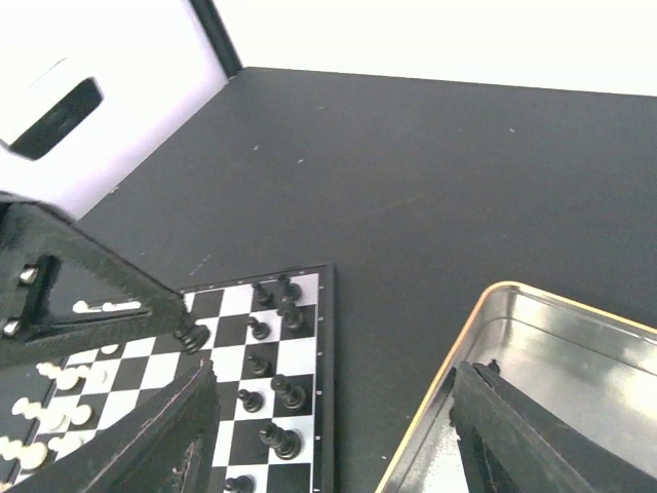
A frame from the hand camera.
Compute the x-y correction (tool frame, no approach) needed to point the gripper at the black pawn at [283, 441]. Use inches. 1.2 inches to the left / 6.3 inches down.
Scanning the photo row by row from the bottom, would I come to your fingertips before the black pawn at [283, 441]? No.
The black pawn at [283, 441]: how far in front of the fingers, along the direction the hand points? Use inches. 4.3 inches.
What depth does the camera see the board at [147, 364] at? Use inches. 14.3 inches.
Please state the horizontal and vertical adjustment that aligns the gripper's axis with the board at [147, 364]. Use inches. 6.6 inches to the left / 7.1 inches down.
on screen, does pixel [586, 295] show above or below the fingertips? Above.
